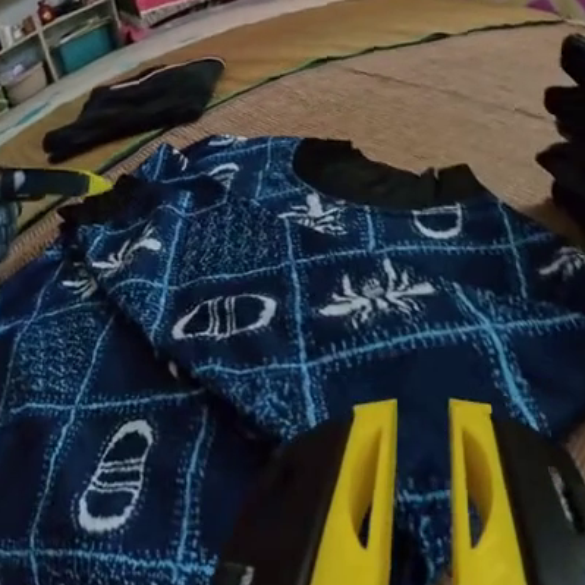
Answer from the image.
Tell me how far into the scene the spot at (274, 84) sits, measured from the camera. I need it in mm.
693 millimeters
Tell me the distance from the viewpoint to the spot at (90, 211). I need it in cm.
46 centimeters
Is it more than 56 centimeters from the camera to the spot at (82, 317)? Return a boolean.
False
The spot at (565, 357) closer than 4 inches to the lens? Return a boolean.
False
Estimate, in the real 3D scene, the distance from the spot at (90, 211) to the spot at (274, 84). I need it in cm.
39 centimeters
